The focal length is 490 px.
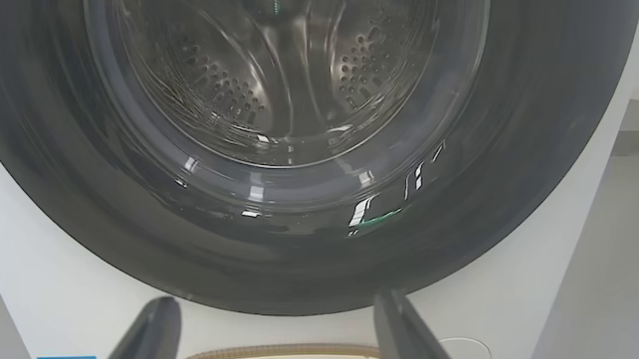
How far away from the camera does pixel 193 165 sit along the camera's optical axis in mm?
429

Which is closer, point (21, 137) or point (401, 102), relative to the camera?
point (21, 137)

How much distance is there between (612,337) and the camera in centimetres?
71.1

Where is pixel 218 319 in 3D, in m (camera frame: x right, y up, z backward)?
(-0.103, -0.145, -0.489)

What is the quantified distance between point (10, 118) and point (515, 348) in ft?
1.800

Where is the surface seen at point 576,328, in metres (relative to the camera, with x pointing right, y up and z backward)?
(0.380, -0.222, -0.728)

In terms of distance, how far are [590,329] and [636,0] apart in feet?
1.820

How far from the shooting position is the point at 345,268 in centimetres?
42.5

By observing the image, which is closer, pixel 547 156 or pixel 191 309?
pixel 547 156

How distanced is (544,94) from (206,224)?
0.278 m

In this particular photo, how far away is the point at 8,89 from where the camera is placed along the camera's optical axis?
1.096ft

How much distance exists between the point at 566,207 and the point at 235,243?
1.010ft

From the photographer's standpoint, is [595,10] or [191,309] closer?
[595,10]

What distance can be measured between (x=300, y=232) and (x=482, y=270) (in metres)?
0.200

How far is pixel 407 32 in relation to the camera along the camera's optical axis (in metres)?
0.420

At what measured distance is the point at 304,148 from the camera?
0.463m

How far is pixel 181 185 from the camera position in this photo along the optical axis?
1.355 ft

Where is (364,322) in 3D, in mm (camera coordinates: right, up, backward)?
(48, -153, -513)

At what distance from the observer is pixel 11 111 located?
0.340m

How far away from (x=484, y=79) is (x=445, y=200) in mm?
98

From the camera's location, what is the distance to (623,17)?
0.335 meters
